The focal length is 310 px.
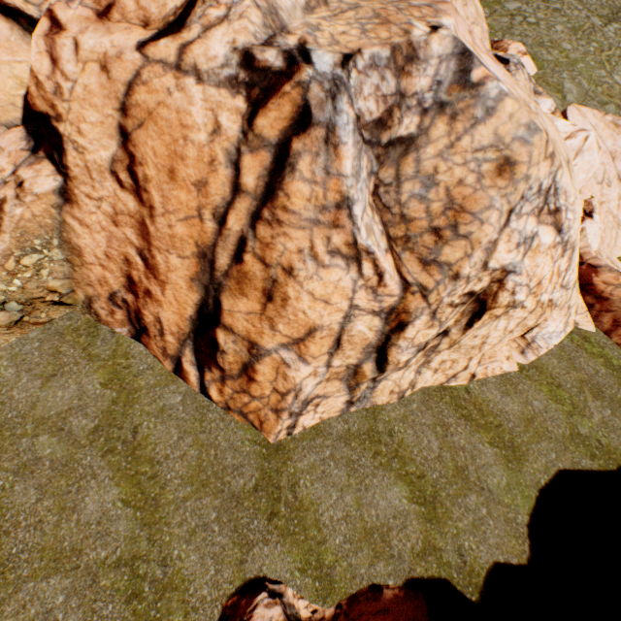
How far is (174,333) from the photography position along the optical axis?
8.23 meters

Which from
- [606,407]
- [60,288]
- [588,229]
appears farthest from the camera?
[588,229]

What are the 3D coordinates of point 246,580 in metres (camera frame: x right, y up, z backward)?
(-1.36, -5.80, -6.67)

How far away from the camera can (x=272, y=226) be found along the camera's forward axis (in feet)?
20.7

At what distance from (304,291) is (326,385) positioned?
2.72m

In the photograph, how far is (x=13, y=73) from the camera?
27.3 ft

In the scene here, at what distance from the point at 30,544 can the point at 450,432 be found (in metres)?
10.4

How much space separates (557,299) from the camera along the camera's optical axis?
877cm

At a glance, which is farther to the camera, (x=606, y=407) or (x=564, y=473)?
(x=606, y=407)

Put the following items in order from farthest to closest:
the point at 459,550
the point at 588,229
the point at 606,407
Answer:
1. the point at 588,229
2. the point at 606,407
3. the point at 459,550

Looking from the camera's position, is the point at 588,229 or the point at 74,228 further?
the point at 588,229

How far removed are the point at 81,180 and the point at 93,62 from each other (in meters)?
2.38

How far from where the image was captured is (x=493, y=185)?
6316mm

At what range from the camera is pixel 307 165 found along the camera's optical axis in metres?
5.68

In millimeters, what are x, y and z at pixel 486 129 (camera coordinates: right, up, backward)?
(3543, 3640, -6246)

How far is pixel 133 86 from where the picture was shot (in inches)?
243

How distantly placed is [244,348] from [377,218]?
14.2ft

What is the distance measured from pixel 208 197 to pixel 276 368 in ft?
13.6

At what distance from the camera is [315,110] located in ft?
17.5

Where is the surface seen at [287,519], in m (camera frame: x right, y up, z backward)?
(-0.54, -4.93, -7.32)

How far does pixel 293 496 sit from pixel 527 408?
775 cm

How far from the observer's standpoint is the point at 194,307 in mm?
7656

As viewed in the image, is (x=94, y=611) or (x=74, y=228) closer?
(x=94, y=611)
